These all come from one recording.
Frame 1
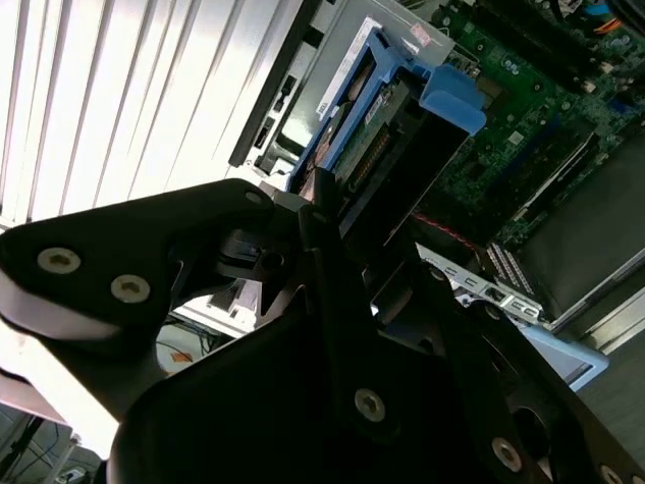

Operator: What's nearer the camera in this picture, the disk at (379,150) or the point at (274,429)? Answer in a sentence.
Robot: Between the disk at (379,150) and the point at (274,429), the lens is nearest to the point at (274,429).
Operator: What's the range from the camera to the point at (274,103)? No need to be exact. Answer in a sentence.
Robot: Looking through the camera, the point at (274,103) is about 0.29 metres away.
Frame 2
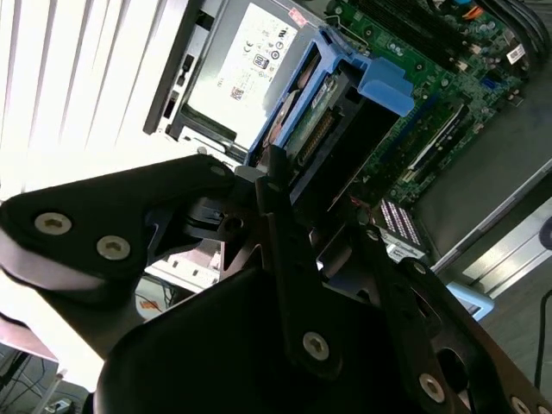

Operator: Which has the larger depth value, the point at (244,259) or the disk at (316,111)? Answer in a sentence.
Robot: In this photo, of the point at (244,259) and the disk at (316,111), the more distant one is the disk at (316,111).
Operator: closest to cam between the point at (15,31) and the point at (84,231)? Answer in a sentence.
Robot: Between the point at (15,31) and the point at (84,231), the one closer to the camera is the point at (84,231).
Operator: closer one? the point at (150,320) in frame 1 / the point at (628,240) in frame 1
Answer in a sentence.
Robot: From the camera's viewpoint, the closer of the point at (150,320) in frame 1 and the point at (628,240) in frame 1 is the point at (150,320) in frame 1.
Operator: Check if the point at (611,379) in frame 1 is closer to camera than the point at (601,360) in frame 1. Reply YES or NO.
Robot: NO
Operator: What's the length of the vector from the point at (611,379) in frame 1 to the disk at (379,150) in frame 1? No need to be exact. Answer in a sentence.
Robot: The actual distance between the point at (611,379) in frame 1 and the disk at (379,150) in frame 1 is close to 2.33 metres.
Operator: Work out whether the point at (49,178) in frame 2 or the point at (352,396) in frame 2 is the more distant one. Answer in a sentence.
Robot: Comparing the point at (49,178) in frame 2 with the point at (352,396) in frame 2, the object at greater depth is the point at (49,178) in frame 2.
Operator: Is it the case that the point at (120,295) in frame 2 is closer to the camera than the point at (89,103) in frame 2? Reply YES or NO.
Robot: YES
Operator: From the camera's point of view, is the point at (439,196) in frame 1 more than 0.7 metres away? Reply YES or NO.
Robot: NO
